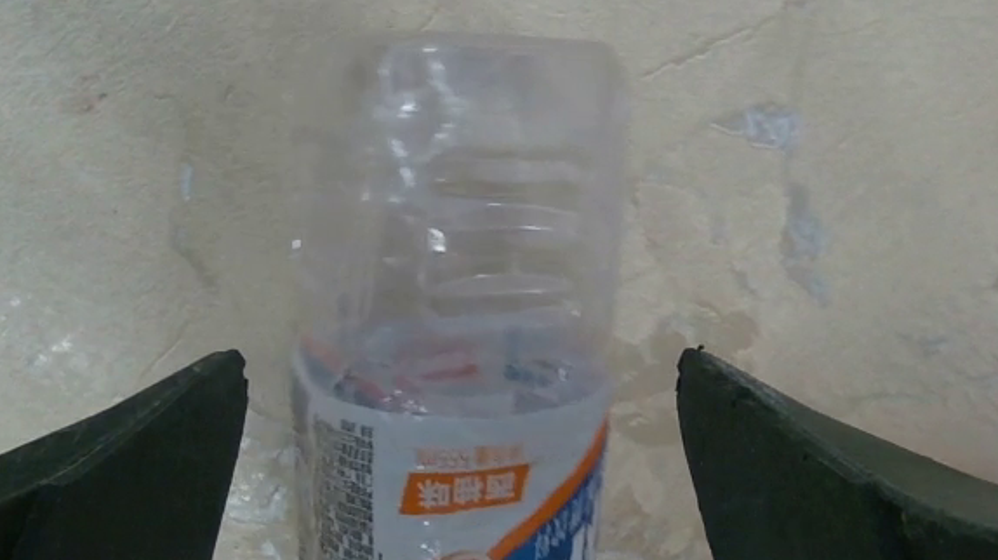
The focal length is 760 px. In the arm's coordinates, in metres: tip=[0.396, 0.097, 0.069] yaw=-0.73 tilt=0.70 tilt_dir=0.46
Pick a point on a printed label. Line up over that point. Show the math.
Printed label: at (449, 503)
Spot straight below the gripper: (456, 408)
Gap right in the picture ≈ -0.003 m
Gap up in the picture ≈ -0.016 m
Picture right, in the arm's axes = (cos(yaw), sin(yaw)) = (cos(-0.73), sin(-0.73)) = (0.745, -0.667)
Picture up, in the arm's axes = (-sin(yaw), cos(yaw)) = (0.667, 0.745)
Move = gap right × picture right + gap up × picture up = -0.003 × (0.745, -0.667) + (-0.016) × (0.667, 0.745) = (-0.013, -0.010) m
Goal = tip + move = (0.396, 0.097) + (-0.013, -0.010) = (0.383, 0.087) m
Length of the move = √((-0.013)² + (-0.010)²) = 0.016 m
Lined up before moving (within 0.02 m)? 0.016 < 0.02, so yes
